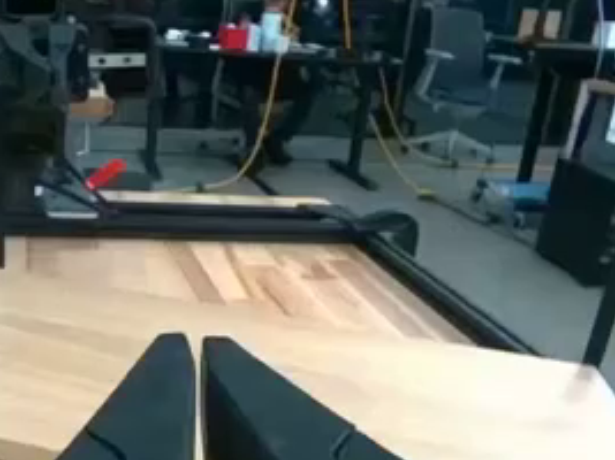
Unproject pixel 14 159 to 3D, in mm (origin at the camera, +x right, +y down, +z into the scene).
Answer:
(-281, -69, 689)

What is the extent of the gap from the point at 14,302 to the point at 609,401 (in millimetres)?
357

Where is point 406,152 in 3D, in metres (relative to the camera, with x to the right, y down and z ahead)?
(0.630, -0.521, 5.342)

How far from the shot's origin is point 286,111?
456.5 centimetres

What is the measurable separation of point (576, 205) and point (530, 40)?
106.6 centimetres

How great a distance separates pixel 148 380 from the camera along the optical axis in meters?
0.086

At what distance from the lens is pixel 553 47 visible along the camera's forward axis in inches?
158.76

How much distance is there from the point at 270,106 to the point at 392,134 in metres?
1.071

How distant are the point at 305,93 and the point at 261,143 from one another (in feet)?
1.294

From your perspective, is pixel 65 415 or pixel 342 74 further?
pixel 342 74

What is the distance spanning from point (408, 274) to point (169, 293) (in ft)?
0.765

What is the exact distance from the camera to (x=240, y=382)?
89 millimetres

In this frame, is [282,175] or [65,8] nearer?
[65,8]

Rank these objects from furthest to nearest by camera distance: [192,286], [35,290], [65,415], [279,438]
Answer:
[192,286]
[35,290]
[65,415]
[279,438]

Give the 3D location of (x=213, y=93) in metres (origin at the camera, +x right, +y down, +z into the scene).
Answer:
(-0.569, -0.815, 4.471)

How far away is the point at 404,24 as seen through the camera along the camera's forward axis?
5016 millimetres

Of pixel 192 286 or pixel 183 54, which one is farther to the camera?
pixel 183 54

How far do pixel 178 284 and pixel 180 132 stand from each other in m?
3.990

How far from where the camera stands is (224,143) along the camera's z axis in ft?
15.064

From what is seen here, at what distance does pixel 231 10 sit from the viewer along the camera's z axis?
464.7cm

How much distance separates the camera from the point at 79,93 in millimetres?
500

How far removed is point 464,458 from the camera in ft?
1.277

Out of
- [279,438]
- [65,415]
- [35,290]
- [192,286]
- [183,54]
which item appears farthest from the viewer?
[183,54]
